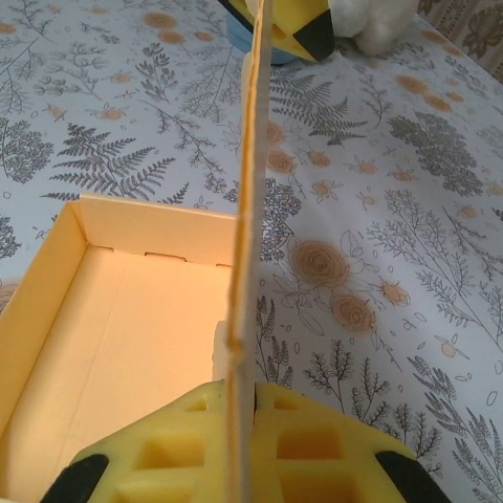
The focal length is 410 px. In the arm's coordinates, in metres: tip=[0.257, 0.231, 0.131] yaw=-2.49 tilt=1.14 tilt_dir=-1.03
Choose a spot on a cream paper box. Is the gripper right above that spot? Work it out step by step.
Cream paper box: pixel (101, 340)
Spot straight below the gripper: (184, 496)
Gap right in the image ≈ -0.049 m
Gap up in the image ≈ 0.071 m
Image right, in the arm's axes = (cos(yaw), sin(yaw)) = (cos(-2.49), sin(-2.49)) = (-0.795, -0.606)
Image up, in the arm's axes = (-sin(yaw), cos(yaw)) = (0.606, -0.795)
Move = gap right × image right + gap up × image up = -0.049 × (-0.795, -0.606) + 0.071 × (0.606, -0.795) = (0.082, -0.027) m
New position = tip + move = (0.257, 0.231) + (0.082, -0.027) = (0.339, 0.204) m
Length of the move = √(0.082² + (-0.027)²) = 0.086 m
Lined up (within 0.02 m)? 0.086 ≥ 0.02, so no
